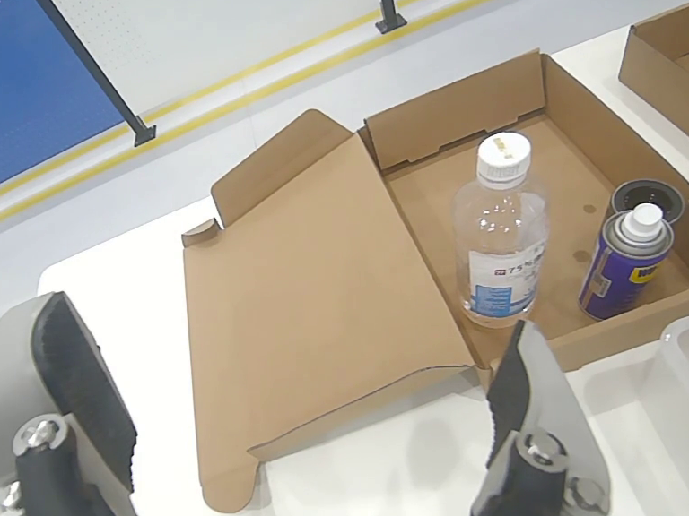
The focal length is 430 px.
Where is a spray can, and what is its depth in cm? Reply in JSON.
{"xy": [636, 242], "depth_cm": 28.4}
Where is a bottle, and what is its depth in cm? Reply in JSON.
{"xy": [501, 210], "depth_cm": 27.8}
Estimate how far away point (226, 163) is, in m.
2.002
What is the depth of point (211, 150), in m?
2.095
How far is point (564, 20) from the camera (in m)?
1.759
